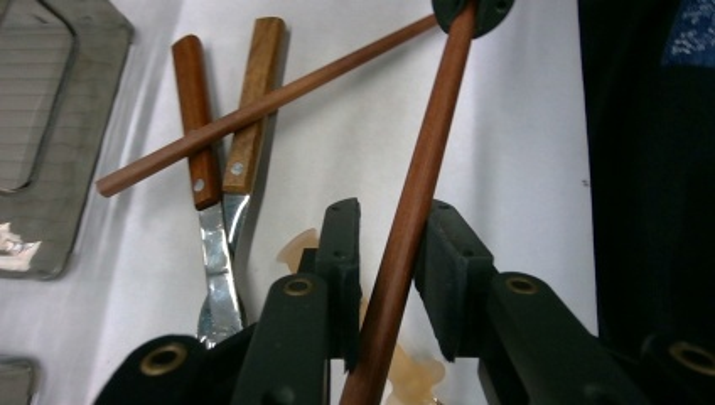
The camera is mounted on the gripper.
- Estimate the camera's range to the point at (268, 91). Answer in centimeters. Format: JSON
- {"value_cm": 18.2}
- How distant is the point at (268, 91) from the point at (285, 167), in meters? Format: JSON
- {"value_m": 0.039}
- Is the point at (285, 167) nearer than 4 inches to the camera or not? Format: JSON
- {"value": false}
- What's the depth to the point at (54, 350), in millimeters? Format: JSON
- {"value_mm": 168}
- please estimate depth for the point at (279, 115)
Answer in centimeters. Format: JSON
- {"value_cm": 18.7}
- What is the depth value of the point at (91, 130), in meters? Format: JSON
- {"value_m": 0.186}
